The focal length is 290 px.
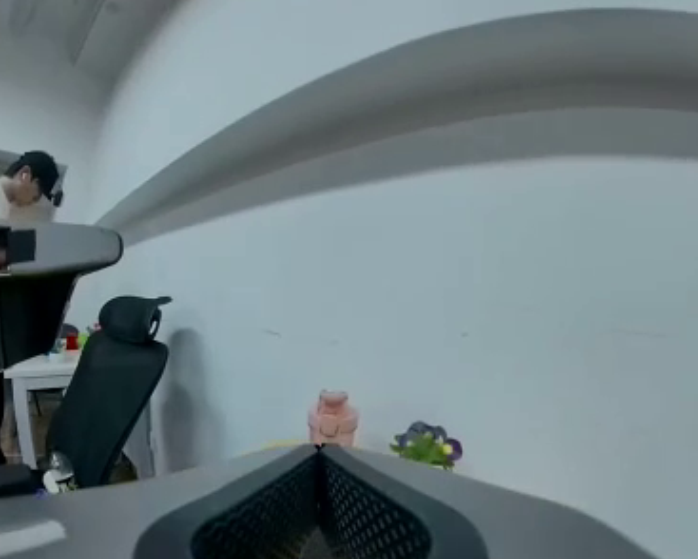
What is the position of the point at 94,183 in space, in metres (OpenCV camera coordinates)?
(-1.744, -0.721, 1.539)

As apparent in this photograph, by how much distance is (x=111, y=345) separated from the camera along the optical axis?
2.412ft

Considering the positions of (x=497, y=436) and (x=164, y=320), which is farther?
(x=164, y=320)

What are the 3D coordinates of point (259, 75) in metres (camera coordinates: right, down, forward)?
(-0.199, -0.487, 0.591)

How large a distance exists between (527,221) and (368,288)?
31.7 centimetres

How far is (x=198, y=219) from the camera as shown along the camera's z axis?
3.121 ft

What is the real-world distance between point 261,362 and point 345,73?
682mm

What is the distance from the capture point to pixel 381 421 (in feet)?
1.732

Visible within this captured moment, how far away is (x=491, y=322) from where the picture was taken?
1.503 ft

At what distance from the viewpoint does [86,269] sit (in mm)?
141

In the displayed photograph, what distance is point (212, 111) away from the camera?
68.7 centimetres

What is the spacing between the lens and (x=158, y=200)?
1.097m

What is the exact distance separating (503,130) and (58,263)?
635 mm

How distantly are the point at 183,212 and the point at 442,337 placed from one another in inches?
41.06

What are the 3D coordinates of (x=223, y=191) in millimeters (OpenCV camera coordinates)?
(-409, -300, 888)

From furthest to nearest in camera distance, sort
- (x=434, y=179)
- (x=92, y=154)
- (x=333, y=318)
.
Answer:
(x=92, y=154) > (x=333, y=318) > (x=434, y=179)

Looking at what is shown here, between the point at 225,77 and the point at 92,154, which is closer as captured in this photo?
the point at 225,77

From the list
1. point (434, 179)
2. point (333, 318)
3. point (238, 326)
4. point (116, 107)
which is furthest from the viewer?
point (116, 107)

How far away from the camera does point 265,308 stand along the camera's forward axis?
28.60 inches

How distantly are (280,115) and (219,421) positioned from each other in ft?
2.893

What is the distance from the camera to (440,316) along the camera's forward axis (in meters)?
0.503

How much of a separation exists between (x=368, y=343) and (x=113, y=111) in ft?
8.001

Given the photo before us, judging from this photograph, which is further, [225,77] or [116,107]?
[116,107]
